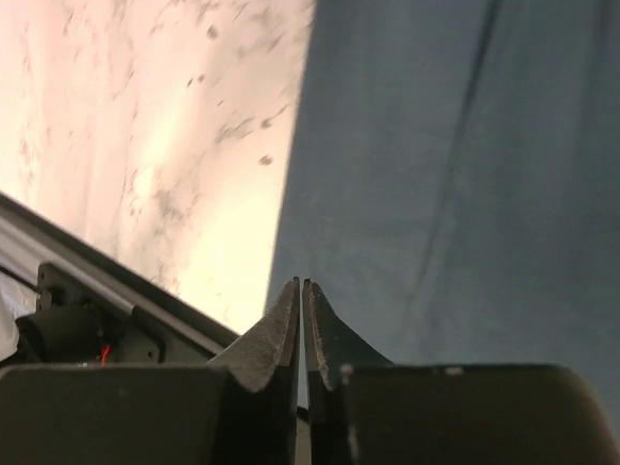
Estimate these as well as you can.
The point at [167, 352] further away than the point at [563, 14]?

Yes.

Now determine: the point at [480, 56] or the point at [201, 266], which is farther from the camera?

point at [201, 266]

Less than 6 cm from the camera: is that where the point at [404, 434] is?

Yes.

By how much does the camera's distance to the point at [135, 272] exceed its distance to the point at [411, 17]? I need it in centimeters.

15.5

